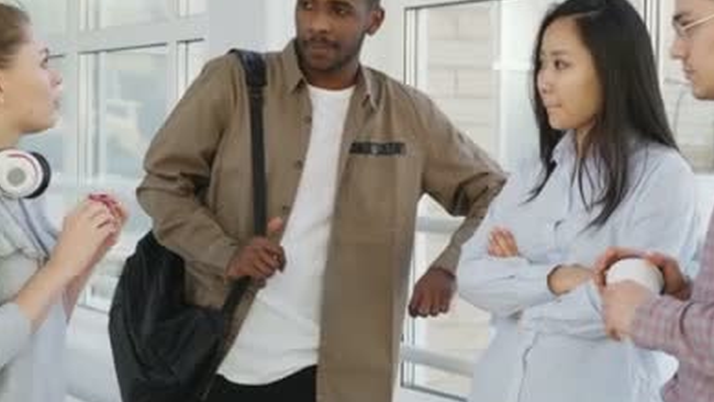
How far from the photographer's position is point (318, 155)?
7.21 feet

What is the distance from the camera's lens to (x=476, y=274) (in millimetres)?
1868

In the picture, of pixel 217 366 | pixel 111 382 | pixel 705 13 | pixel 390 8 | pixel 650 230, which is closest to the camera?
pixel 705 13

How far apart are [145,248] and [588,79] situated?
0.86 metres

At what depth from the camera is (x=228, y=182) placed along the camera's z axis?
2.18 meters

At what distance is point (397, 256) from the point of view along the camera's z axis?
7.27 ft

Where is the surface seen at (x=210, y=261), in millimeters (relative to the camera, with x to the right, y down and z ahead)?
(-238, 98, 2085)

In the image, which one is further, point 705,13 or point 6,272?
point 6,272

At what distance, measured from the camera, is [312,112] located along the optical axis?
7.22ft

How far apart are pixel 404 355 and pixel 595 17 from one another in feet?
4.37

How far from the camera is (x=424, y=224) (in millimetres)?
2897

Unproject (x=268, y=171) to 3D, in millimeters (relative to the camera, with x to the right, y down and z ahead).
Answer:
(-148, -50, 2163)

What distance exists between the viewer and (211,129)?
7.12ft

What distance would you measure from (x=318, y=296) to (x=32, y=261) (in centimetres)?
48

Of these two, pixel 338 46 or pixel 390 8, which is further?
pixel 390 8

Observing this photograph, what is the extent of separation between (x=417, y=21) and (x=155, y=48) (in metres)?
1.29

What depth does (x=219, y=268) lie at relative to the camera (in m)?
2.10

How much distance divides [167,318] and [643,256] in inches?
37.2

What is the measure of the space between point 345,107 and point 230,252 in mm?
341

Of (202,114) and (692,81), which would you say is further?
(202,114)

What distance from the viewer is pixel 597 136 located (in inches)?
71.8

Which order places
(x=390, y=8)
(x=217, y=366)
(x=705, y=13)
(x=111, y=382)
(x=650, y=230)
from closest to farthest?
(x=705, y=13) < (x=650, y=230) < (x=217, y=366) < (x=390, y=8) < (x=111, y=382)

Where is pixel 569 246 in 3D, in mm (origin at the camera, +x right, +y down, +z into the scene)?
(305, 66, 1821)
